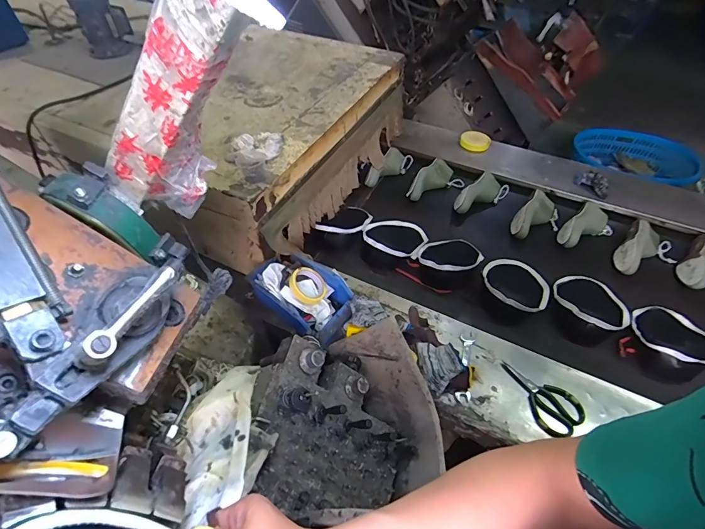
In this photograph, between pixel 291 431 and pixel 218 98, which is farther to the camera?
pixel 218 98

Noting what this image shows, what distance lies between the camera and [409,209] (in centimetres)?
124.1

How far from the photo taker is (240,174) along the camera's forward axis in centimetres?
85.6

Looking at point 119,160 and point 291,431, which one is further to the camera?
point 291,431

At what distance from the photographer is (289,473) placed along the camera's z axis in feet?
2.04

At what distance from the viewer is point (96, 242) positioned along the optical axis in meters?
0.32

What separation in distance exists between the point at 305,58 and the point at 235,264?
0.74 meters

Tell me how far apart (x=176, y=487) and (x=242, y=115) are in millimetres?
920

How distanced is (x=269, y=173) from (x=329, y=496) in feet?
2.21

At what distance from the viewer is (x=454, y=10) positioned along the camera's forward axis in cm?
137.0

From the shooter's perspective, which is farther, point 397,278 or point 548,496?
point 397,278

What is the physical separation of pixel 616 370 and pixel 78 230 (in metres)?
1.12

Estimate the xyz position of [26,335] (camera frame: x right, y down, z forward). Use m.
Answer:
(-0.211, 0.046, 0.242)

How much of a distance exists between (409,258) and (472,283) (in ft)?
0.62

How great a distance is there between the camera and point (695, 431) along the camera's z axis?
0.811 ft

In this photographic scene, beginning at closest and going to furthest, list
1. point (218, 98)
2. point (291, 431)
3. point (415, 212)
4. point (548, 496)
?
point (548, 496)
point (291, 431)
point (218, 98)
point (415, 212)

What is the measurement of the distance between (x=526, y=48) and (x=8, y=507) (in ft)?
5.90

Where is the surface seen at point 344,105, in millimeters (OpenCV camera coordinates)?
(-24, -458, 1076)

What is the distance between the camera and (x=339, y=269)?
3.481ft

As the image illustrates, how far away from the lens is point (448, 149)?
1.40 meters

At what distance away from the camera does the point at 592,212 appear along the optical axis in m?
1.24

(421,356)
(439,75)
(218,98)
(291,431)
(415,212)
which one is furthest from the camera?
(439,75)

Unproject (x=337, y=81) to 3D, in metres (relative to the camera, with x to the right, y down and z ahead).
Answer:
(-0.046, -0.571, 1.166)
